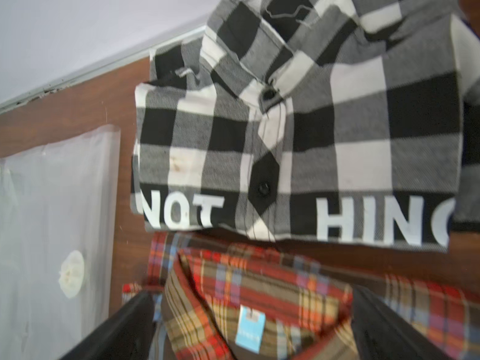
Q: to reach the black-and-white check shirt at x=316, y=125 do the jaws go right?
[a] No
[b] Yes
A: [b]
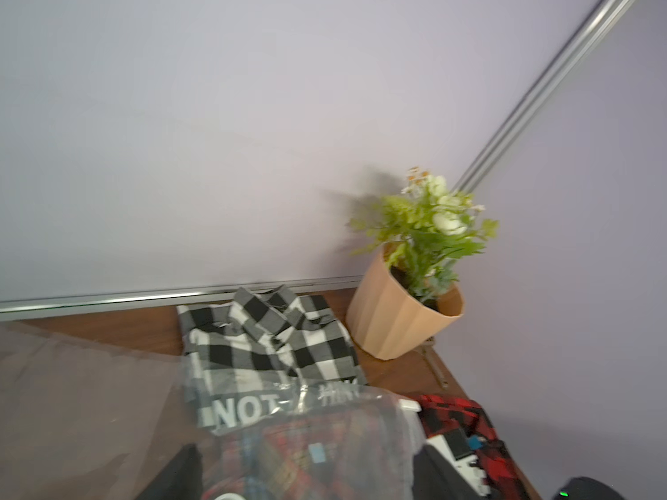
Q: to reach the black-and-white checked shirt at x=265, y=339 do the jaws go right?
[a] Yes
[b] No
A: [b]
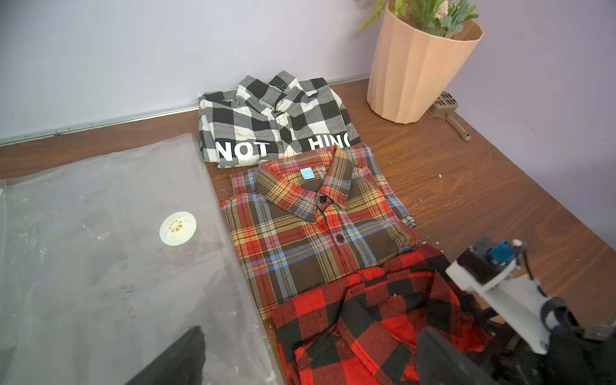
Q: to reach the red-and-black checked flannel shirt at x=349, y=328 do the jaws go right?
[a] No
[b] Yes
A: [b]
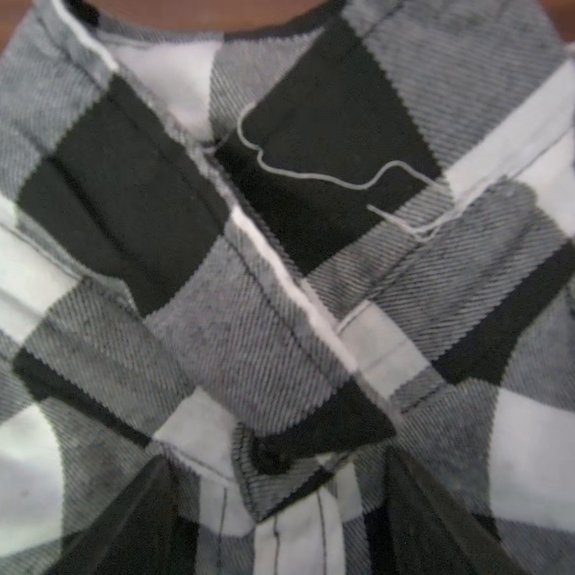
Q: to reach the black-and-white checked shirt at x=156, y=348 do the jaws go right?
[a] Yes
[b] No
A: [b]
